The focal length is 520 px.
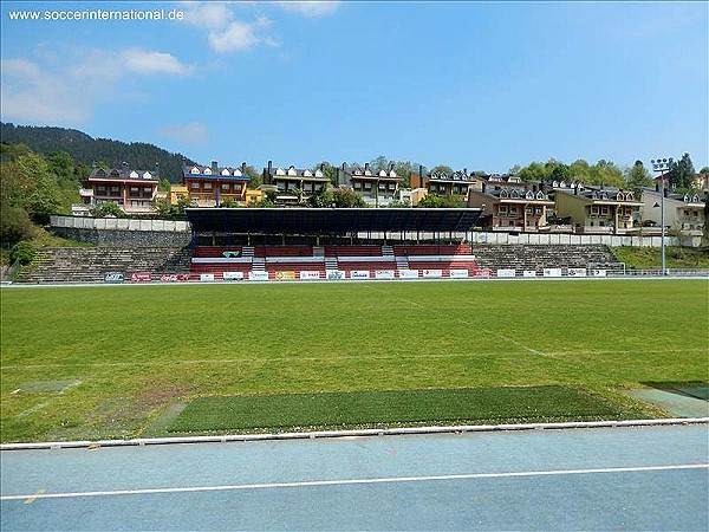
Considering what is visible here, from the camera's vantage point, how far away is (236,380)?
11578 mm

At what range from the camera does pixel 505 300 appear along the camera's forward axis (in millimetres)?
28266

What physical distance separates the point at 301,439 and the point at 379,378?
3.92 meters

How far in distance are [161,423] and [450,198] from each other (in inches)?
2893

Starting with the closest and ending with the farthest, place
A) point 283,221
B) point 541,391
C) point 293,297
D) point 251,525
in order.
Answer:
point 251,525 < point 541,391 < point 293,297 < point 283,221

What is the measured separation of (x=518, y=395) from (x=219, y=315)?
16.2 m

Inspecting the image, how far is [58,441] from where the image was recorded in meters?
7.79

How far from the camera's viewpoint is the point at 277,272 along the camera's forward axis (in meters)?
53.4

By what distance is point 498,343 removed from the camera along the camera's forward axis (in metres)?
15.5

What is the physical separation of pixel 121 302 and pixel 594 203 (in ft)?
214

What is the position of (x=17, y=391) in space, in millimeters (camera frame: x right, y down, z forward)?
(-7062, 2634, 10852)

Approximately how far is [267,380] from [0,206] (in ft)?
179

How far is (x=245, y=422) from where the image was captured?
8453 millimetres

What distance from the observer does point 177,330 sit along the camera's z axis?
18.9 meters

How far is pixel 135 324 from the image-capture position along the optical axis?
803 inches

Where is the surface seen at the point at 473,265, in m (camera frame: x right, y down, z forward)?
(13.17, -0.07, 57.50)

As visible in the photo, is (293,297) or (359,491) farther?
(293,297)

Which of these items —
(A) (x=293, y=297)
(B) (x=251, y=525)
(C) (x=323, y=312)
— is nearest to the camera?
(B) (x=251, y=525)

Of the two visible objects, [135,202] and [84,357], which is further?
[135,202]

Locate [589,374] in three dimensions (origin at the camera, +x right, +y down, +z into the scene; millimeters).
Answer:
(5299, 2442, 11711)

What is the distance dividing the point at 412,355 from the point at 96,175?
7763 centimetres

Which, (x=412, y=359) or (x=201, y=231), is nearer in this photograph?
(x=412, y=359)

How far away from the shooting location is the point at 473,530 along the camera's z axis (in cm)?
534
